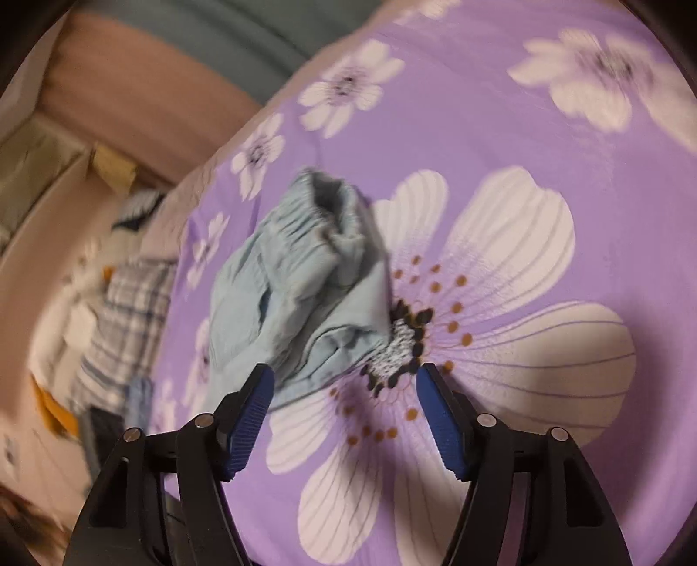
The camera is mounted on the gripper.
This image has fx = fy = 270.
further back: the point at <512, 401> or the point at <452, 304>: The point at <452, 304>.
straight-line distance the point at <194, 473> to the point at <452, 304>: 4.9 inches.
farther object (the point at <324, 185> | the point at <452, 480>): The point at <324, 185>.
depth of the point at <285, 498>: 5.6 inches.
depth reading for the point at <194, 473>: 1.9 inches.
dist the point at <452, 480> to the point at <538, 481>: 1.8 inches.
